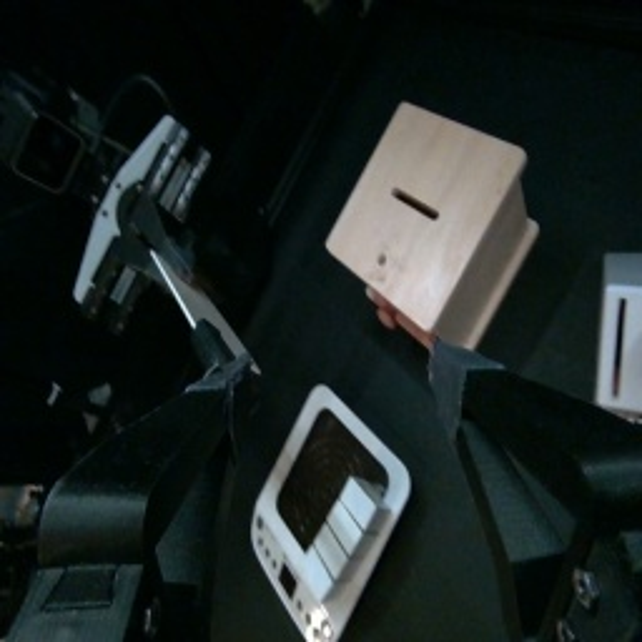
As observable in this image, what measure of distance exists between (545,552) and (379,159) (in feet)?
1.251

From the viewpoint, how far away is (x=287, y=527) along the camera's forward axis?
1.580ft

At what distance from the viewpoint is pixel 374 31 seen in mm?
700

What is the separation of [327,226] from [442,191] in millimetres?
267

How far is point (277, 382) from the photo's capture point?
1.933ft

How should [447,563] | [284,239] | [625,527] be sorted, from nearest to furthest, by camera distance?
1. [625,527]
2. [447,563]
3. [284,239]

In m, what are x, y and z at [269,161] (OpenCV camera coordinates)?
(-0.097, -0.214, 0.715)

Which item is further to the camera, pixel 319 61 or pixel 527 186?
pixel 319 61

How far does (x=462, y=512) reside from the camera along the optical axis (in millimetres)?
402

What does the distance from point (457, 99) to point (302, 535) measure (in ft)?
1.597

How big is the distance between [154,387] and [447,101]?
0.636 m

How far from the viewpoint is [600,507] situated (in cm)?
7.1

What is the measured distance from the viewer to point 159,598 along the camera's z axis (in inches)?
2.97

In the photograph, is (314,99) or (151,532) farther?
(314,99)

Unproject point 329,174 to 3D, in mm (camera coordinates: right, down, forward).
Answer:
(11, -181, 657)

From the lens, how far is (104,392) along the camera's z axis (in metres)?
0.836

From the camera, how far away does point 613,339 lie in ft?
1.158

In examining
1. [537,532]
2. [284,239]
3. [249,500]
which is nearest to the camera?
[537,532]

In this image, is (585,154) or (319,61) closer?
(585,154)

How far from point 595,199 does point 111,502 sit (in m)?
0.493

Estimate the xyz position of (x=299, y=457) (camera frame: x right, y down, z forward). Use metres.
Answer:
(-0.030, 0.131, 0.499)

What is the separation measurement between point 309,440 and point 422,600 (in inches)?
7.25

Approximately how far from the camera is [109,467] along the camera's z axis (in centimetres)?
7.7
